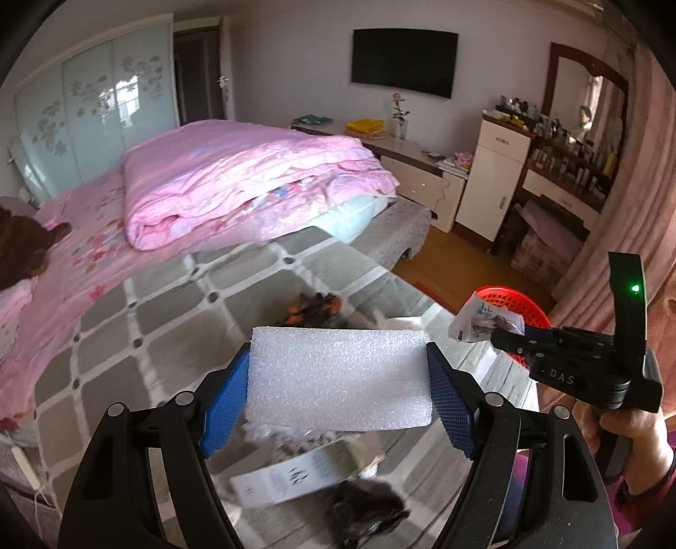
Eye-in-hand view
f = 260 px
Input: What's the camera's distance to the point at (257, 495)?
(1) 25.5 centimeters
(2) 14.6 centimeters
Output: (2)
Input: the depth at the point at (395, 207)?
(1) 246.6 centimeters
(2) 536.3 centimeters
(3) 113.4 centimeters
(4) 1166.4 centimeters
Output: (3)
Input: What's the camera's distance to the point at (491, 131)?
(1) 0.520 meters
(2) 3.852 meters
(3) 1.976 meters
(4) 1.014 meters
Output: (4)
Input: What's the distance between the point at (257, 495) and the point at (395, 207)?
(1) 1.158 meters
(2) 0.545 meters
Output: (1)
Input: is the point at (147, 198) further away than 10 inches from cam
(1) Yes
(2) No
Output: (1)
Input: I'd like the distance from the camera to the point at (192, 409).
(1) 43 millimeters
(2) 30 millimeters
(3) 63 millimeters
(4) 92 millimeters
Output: (3)
